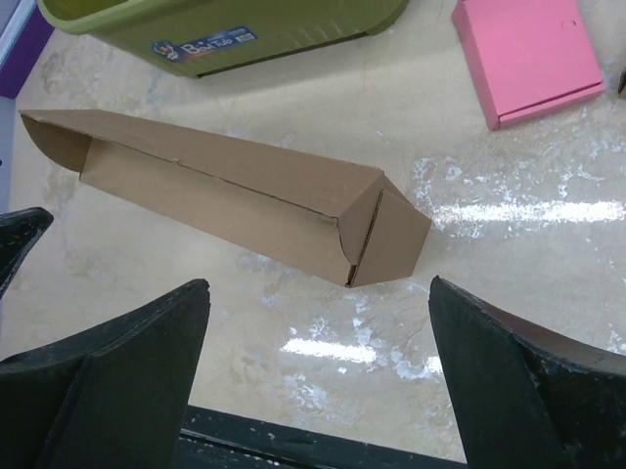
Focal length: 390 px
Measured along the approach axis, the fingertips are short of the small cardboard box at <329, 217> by 3.7 cm.
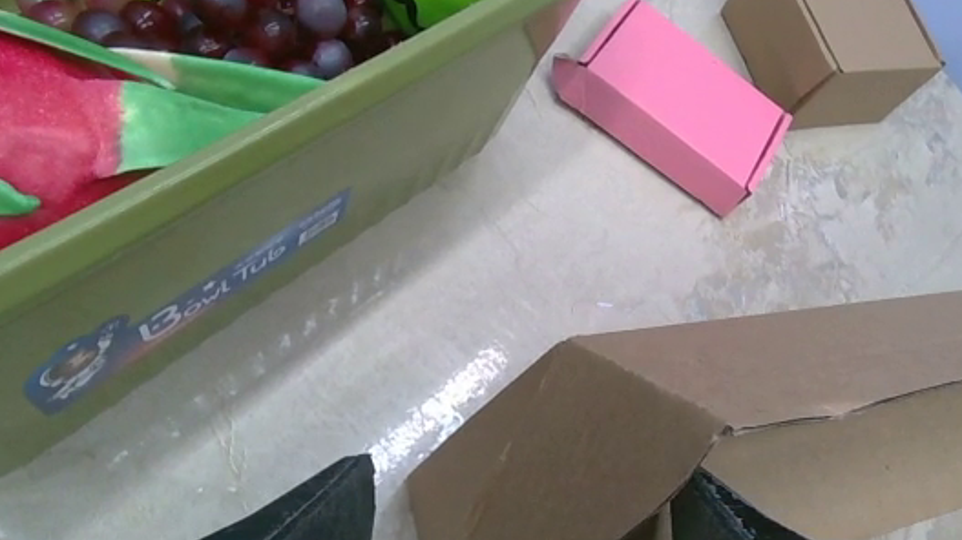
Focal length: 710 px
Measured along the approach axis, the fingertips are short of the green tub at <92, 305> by 5.1 cm.
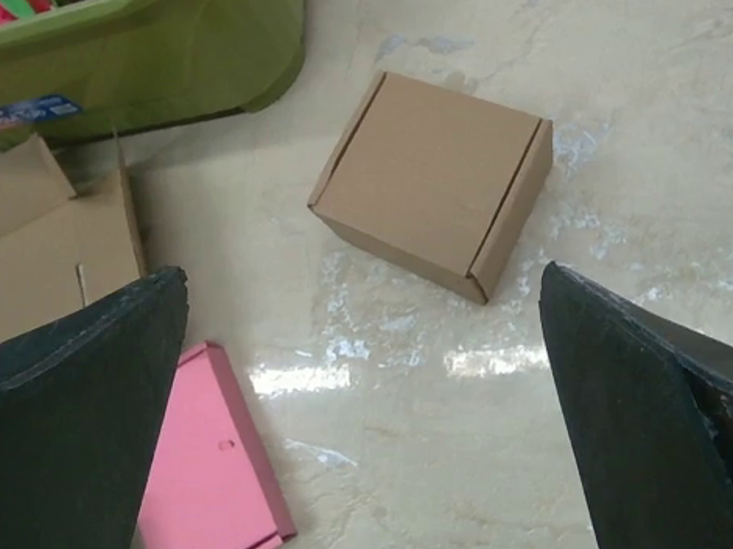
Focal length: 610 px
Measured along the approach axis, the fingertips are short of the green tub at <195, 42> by 25.1 cm.
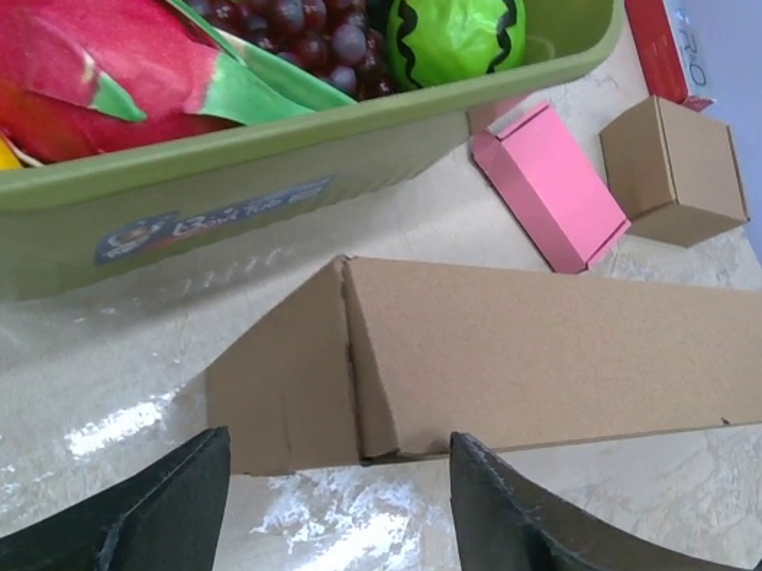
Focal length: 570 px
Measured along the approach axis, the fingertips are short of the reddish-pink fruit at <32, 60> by 14.1 cm.
